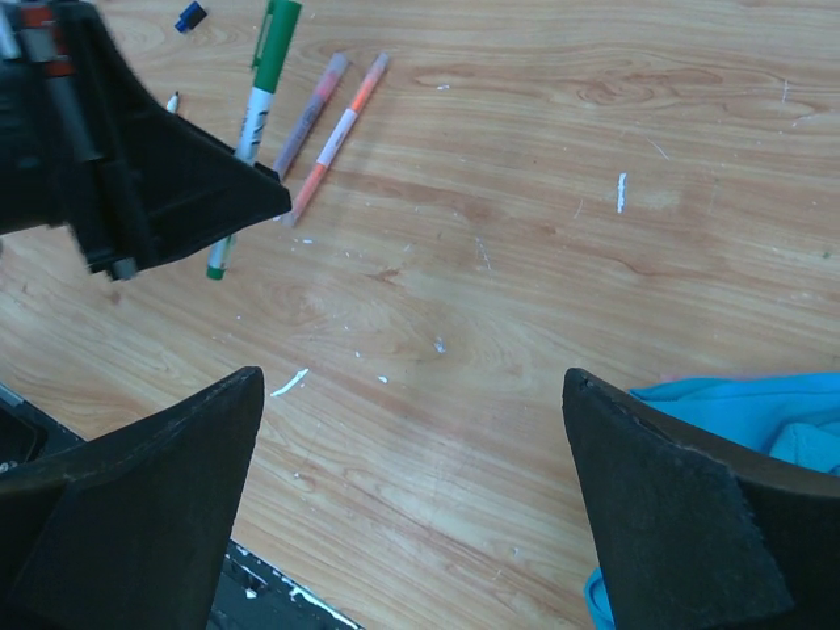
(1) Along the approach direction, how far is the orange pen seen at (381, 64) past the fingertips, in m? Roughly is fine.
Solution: 0.32 m
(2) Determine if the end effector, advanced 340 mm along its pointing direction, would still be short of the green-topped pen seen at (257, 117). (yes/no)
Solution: no
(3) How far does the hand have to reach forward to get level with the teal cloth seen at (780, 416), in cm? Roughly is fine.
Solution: 3 cm
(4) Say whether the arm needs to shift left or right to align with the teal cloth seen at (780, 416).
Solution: right
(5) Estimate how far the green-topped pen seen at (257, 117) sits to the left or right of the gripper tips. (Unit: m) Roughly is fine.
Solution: left 0.07 m
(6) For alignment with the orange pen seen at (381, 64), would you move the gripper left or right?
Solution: left
